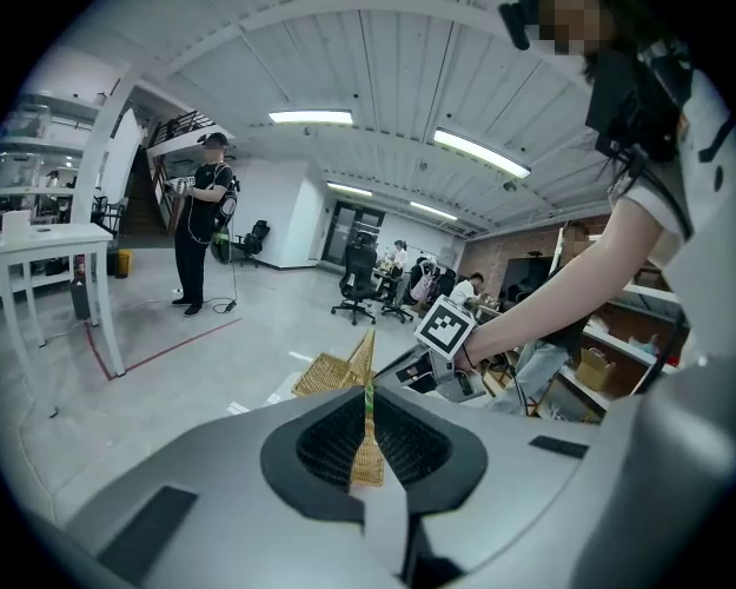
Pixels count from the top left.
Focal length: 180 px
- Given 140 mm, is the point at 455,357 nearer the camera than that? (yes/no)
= No
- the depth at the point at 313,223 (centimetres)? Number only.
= 483.0
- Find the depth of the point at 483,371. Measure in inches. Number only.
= 75.8
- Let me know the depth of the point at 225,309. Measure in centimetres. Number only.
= 154.2
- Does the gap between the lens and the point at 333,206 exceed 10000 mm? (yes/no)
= No
